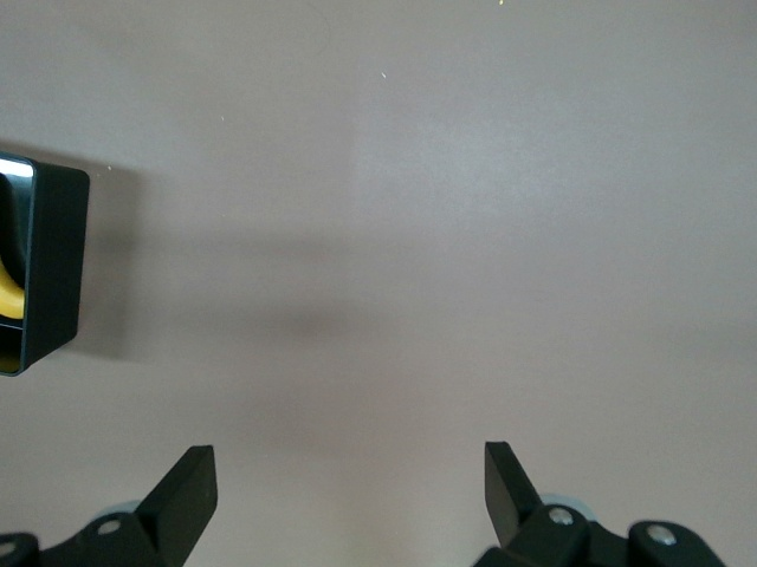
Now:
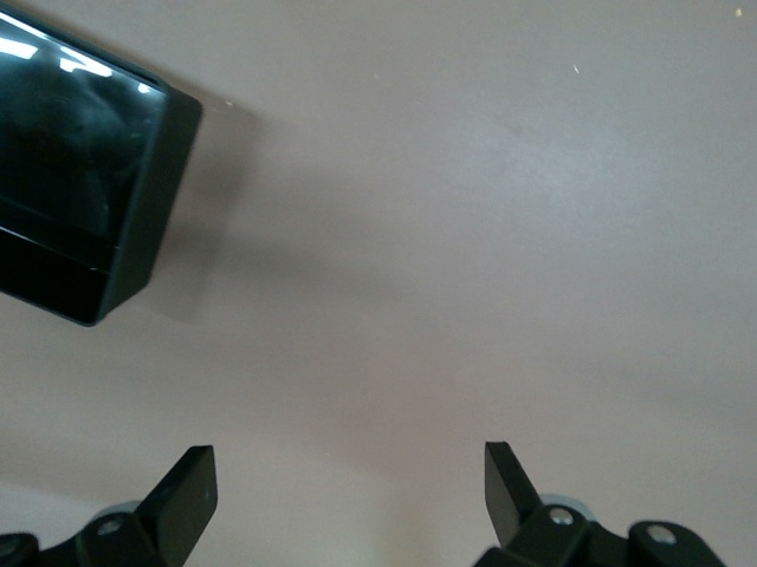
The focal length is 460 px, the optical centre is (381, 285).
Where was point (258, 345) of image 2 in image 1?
[183, 369]
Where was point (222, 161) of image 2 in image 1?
[116, 217]
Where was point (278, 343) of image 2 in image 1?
[199, 364]
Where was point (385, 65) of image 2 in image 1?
[227, 109]
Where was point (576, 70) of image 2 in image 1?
[385, 76]
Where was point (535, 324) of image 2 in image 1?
[415, 299]
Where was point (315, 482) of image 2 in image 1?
[263, 486]
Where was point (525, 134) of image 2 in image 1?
[358, 137]
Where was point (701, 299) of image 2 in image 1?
[555, 244]
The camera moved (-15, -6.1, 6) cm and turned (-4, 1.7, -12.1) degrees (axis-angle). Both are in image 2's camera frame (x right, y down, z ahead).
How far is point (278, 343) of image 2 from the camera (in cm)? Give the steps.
Match in image 1: (199, 364)
Lens distortion: small
Corrected for the turn = (199, 364) rotated by (4, -1.7, 12.1) degrees = (175, 291)
Shift in x = 175 - 278 = -103 px
Pixels from centre = 175 - 381 = -206 px
Depth = (focal length × move right - pixels from centre × move ahead) / shift = (460 × (-15) - (-206) × 6) / (-103) = (-6900 - (-1236)) / (-103) = -5664 / (-103) = 55.0 cm
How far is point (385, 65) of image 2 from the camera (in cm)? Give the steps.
Match in image 1: (227, 109)
Lens distortion: small
Corrected for the turn = (227, 109) rotated by (4, -1.7, 12.1) degrees = (252, 38)
Shift in x = 252 - 385 = -133 px
Pixels from centre = 252 - 381 = -129 px
Depth = (focal length × move right - pixels from centre × move ahead) / shift = (460 × (-15) - (-129) × 6) / (-133) = (-6900 - (-774)) / (-133) = -6126 / (-133) = 46.1 cm
